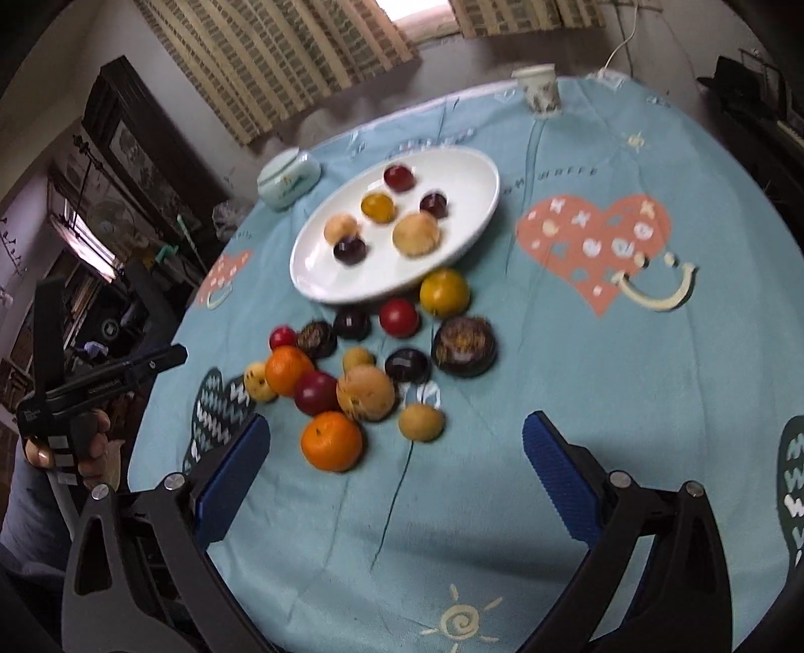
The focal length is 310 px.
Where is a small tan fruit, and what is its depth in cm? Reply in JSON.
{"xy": [422, 422], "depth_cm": 18.7}
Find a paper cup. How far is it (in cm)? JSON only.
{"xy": [537, 80], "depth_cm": 30.5}
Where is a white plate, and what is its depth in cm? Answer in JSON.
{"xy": [462, 173], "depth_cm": 32.4}
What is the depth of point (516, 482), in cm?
15.7
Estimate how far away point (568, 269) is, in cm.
21.6
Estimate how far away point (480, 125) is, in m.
0.41
